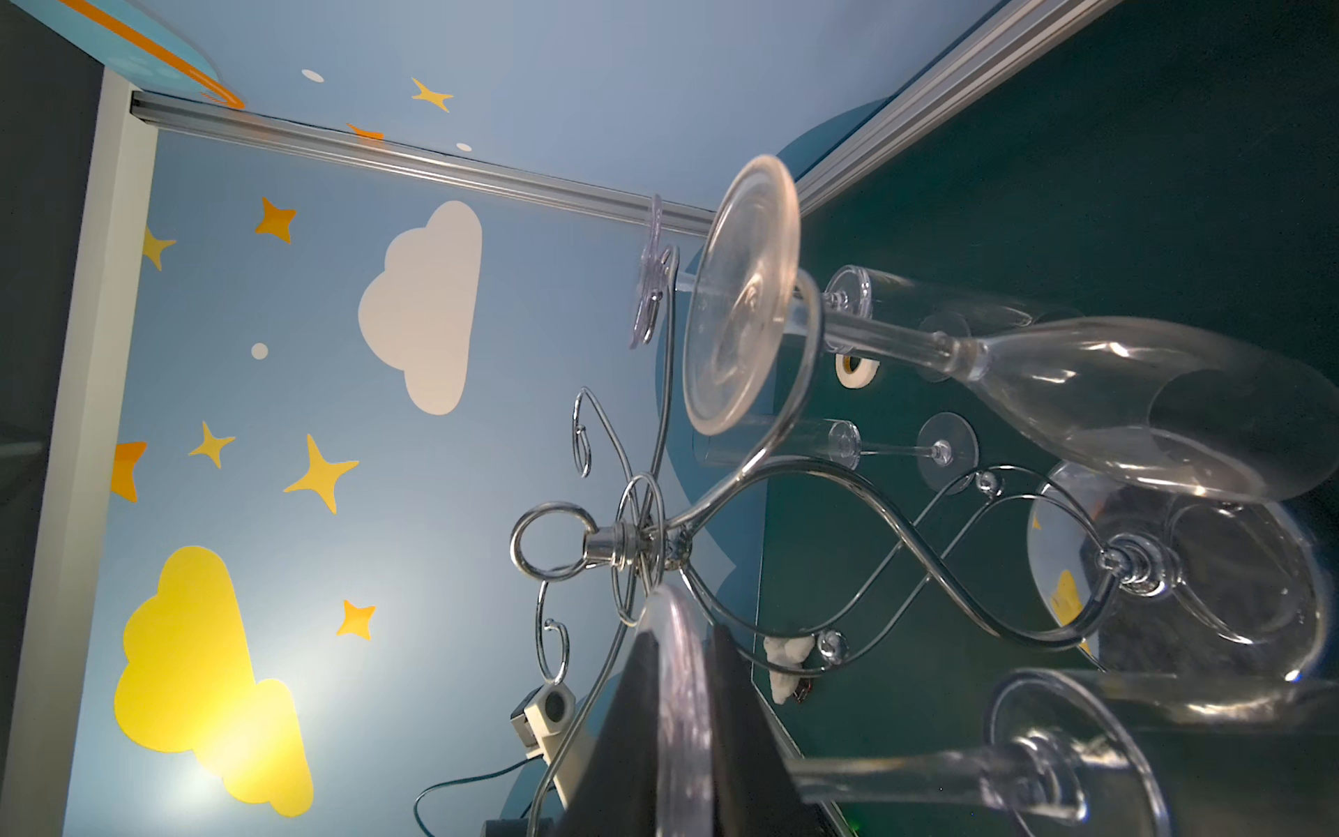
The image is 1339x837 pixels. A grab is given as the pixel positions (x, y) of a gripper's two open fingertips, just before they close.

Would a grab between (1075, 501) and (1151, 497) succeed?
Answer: No

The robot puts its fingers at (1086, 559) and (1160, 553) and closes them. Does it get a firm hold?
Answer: Yes

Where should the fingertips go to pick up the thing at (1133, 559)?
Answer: [[1086, 562], [1166, 566]]

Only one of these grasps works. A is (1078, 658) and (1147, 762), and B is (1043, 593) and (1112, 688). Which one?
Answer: B

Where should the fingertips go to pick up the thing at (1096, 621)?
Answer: [[1068, 611], [1095, 656]]

